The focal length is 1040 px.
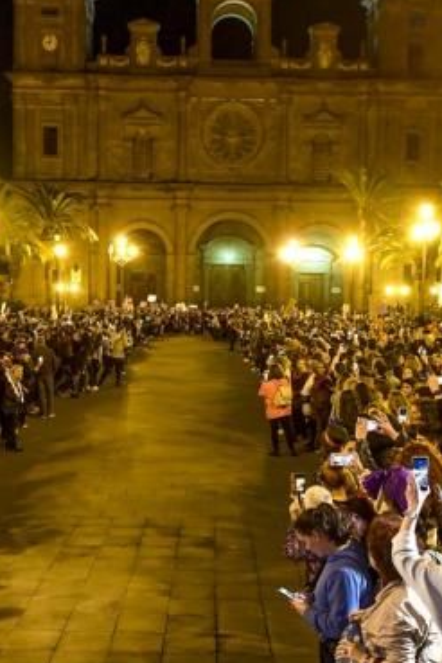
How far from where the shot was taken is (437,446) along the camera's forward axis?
863 cm

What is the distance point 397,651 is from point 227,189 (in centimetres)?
6087

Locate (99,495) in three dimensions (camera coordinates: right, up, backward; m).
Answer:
(-1.59, -2.15, -13.60)

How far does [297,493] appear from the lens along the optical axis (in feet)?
23.6

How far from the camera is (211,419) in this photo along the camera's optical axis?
21438 millimetres

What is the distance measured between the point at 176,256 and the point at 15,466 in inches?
1920

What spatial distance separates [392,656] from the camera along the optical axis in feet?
14.6

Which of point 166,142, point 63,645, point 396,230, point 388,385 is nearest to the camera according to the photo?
point 63,645

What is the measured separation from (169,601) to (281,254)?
55.3 metres

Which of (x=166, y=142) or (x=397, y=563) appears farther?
(x=166, y=142)

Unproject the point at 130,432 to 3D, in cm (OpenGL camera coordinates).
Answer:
(-169, -188, -1934)

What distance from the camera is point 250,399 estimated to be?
82.5 feet

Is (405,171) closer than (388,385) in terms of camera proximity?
No

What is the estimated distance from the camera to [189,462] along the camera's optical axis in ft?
53.4

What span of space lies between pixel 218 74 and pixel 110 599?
193 ft

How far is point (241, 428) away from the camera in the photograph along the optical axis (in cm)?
2026

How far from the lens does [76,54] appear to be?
210ft

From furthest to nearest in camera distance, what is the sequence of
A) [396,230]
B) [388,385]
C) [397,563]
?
[396,230]
[388,385]
[397,563]

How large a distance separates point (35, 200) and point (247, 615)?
49.3 metres

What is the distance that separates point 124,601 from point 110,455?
7.82 meters

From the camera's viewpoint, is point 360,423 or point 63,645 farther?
point 360,423

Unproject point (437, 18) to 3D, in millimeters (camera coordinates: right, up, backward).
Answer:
(13028, 18794, -64055)

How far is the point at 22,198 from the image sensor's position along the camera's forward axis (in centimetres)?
5477
